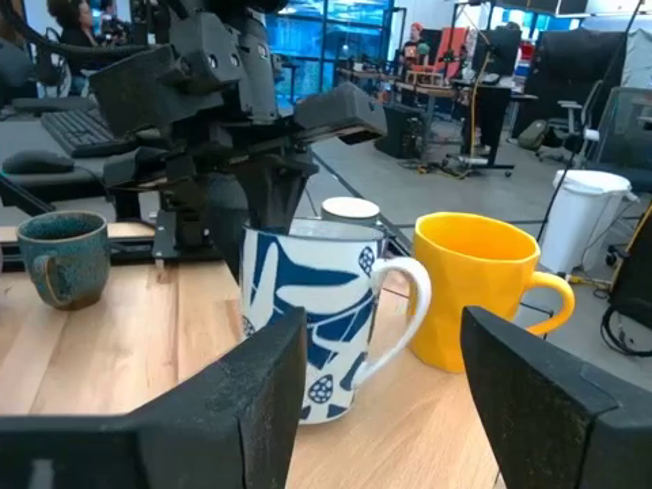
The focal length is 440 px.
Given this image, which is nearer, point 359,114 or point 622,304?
point 359,114

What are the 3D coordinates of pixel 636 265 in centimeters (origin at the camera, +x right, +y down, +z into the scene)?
(160.2, 10.8, 217.2)

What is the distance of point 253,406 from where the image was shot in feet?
0.203

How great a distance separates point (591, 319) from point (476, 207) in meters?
1.697

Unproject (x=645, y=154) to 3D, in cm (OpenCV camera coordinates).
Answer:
(236.9, -67.0, 311.4)

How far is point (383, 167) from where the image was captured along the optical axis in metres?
4.835

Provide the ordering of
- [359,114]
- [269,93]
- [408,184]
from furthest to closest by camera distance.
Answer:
1. [408,184]
2. [269,93]
3. [359,114]

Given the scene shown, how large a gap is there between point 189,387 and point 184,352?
513 mm

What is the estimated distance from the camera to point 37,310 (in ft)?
1.969

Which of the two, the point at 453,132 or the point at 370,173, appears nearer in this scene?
the point at 370,173

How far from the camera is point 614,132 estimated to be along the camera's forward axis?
3.277m

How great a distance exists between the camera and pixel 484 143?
191.45 inches

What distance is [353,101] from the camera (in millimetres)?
232

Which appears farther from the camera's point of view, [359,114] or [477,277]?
[477,277]

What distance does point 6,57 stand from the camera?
12.297ft

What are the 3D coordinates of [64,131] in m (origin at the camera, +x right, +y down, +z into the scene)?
(-0.639, -0.278, 1.103)

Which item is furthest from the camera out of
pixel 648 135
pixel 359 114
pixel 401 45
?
pixel 401 45

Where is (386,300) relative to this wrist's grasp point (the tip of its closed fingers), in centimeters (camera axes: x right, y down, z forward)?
(4.1, 3.4, 30.2)

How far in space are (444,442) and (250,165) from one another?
0.207m

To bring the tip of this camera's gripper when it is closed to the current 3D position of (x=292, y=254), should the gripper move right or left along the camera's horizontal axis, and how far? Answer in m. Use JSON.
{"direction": "left", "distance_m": 0.033}

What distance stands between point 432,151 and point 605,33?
204.3 centimetres

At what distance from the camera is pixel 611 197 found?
2.503 m

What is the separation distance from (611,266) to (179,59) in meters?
3.378

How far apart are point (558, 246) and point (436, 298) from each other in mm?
2805

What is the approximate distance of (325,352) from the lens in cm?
24.0

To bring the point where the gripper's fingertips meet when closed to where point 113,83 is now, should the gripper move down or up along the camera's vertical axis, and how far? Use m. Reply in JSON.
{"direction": "up", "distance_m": 0.101}

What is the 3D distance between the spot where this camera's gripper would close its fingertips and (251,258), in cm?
14.4
